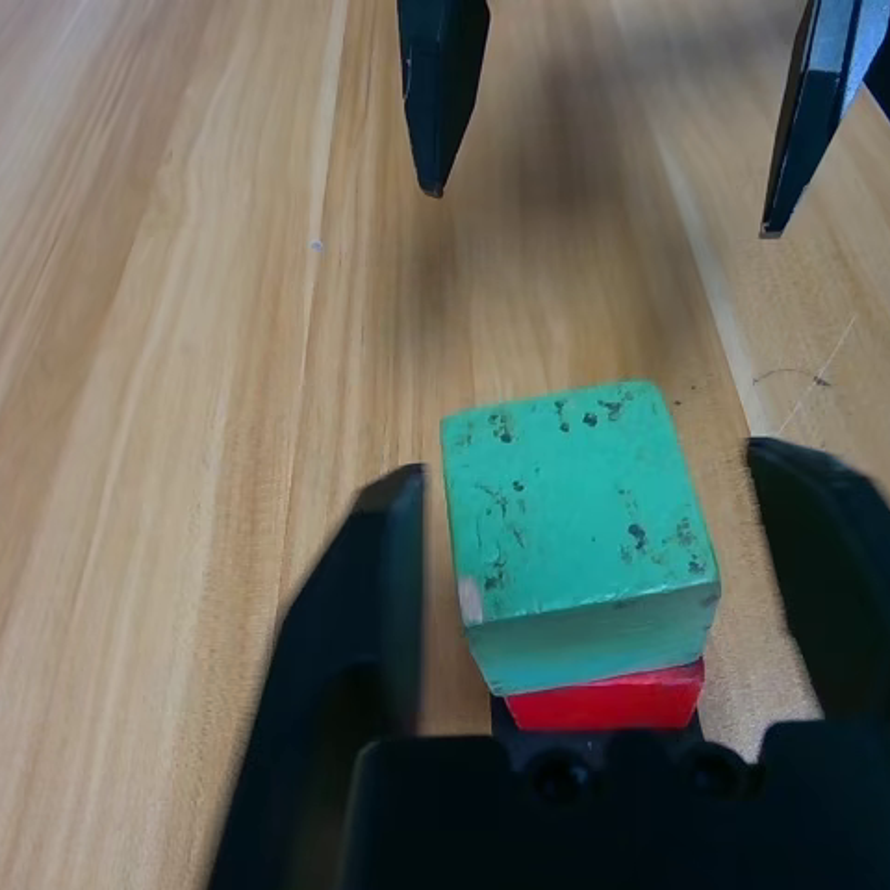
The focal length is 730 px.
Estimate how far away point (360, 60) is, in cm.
35.9
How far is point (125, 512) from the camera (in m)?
0.223
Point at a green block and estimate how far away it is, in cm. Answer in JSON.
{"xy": [579, 533], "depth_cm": 11.8}
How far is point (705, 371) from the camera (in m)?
0.230
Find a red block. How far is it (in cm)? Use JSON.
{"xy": [653, 699], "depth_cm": 14.8}
